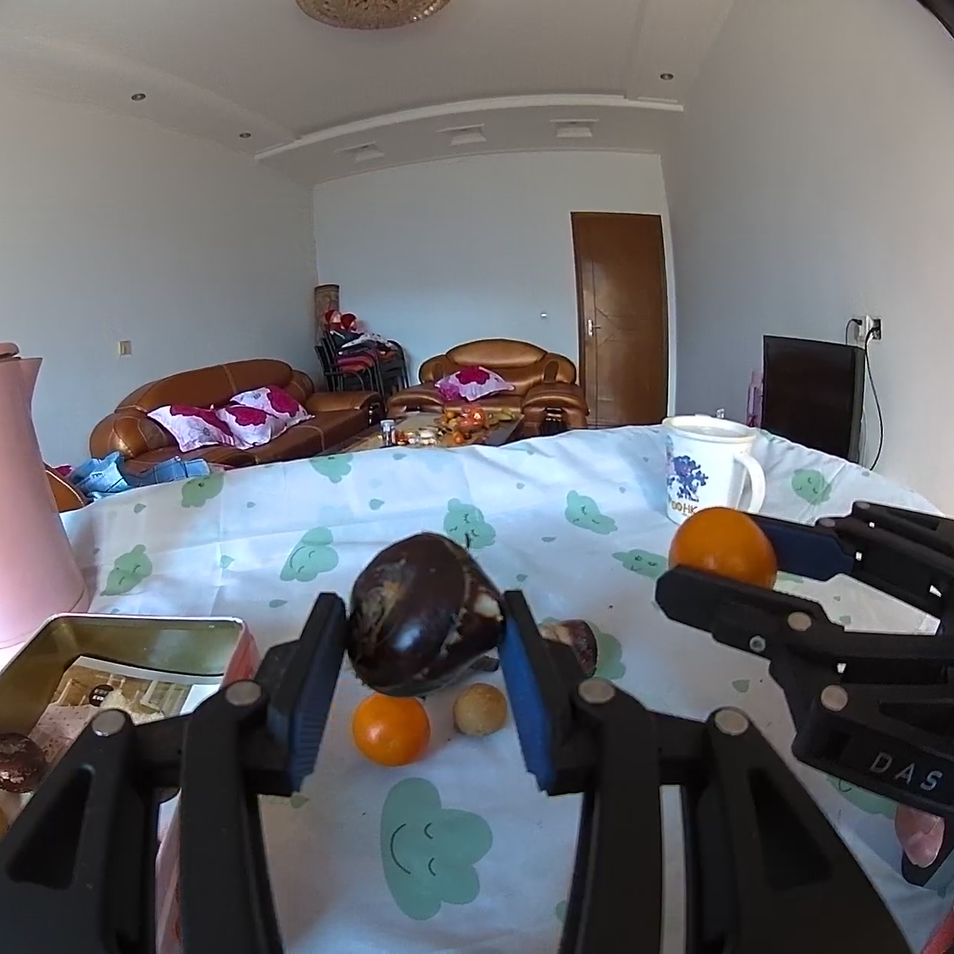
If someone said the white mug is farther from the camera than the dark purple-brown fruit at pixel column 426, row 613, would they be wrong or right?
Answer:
right
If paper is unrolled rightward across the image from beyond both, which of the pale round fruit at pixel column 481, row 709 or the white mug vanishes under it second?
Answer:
the white mug
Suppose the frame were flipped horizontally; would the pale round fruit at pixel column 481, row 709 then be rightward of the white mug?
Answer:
yes
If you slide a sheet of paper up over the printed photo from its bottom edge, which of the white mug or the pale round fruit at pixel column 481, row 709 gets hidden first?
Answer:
the pale round fruit
